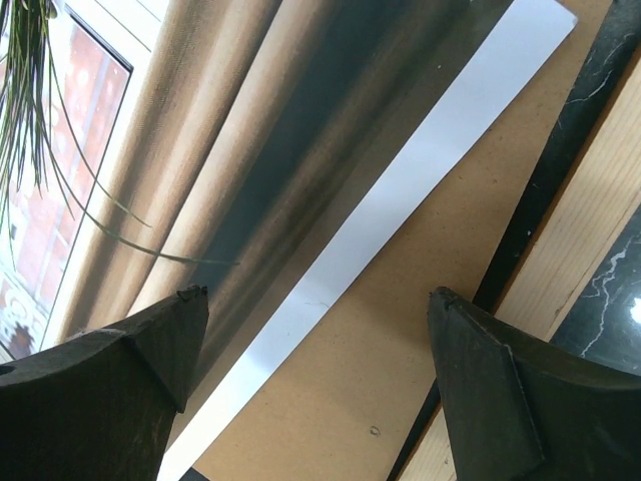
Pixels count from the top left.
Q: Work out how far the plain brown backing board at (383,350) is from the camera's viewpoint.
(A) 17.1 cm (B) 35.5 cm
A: A
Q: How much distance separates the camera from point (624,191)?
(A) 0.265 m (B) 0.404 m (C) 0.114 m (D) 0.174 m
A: C
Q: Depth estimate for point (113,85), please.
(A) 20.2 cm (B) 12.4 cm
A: A
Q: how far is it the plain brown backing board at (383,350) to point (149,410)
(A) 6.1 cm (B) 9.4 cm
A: B
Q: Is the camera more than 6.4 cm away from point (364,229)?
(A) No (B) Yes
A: B
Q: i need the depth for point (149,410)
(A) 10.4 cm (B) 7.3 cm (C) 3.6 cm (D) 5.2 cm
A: A
